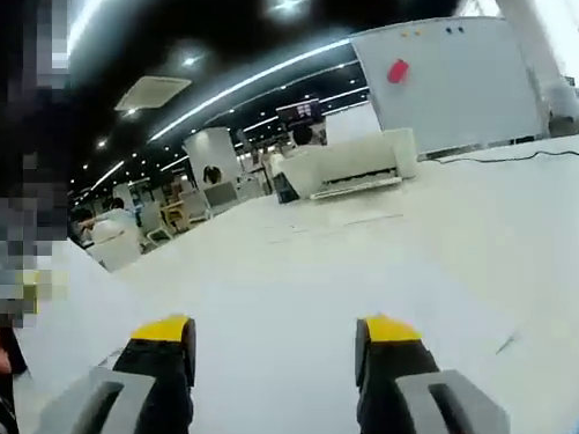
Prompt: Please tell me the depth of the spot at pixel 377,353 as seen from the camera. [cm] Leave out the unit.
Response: 7.9

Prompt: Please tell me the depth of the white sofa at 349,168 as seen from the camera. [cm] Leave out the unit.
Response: 71.2

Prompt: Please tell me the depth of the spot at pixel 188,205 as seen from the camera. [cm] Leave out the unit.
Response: 373.1

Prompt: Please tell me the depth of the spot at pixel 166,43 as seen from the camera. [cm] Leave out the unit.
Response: 199.6

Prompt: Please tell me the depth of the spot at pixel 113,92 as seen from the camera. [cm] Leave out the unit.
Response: 234.6

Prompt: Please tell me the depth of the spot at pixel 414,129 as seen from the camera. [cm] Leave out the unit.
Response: 85.5

